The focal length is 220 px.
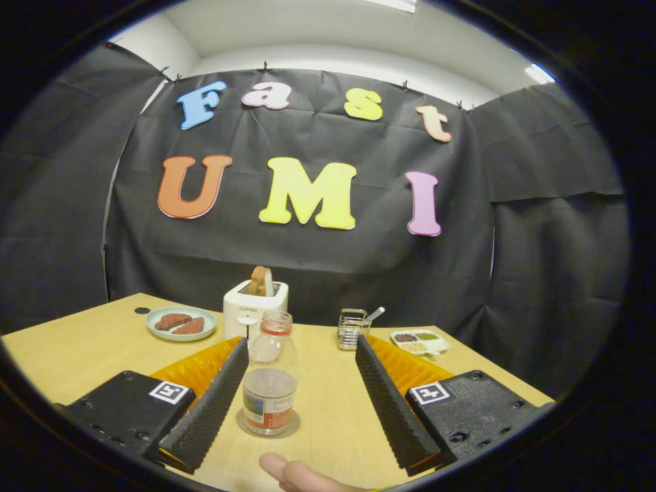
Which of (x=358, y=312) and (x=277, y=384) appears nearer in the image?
(x=277, y=384)

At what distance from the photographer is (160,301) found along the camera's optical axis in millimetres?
603

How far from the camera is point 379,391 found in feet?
0.299

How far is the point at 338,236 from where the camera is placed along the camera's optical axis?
780 millimetres

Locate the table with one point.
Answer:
(78, 348)

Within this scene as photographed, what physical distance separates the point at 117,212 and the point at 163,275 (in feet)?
1.444

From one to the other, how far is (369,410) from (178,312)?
0.588m

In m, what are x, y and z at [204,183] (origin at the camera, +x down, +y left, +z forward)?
(-0.290, 0.476, 0.754)

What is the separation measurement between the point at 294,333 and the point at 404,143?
0.955m

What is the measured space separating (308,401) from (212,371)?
307mm

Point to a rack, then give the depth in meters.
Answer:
(352, 328), 0.519 meters

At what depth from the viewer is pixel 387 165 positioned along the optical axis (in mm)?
841

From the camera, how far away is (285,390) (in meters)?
0.163

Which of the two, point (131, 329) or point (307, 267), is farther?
point (307, 267)

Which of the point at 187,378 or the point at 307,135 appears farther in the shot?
the point at 307,135

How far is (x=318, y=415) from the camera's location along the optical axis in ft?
0.848

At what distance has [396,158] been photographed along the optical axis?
851 millimetres

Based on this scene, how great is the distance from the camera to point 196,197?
2.448 ft

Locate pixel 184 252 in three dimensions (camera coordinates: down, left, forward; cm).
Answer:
(2.4, 53.8, 72.0)
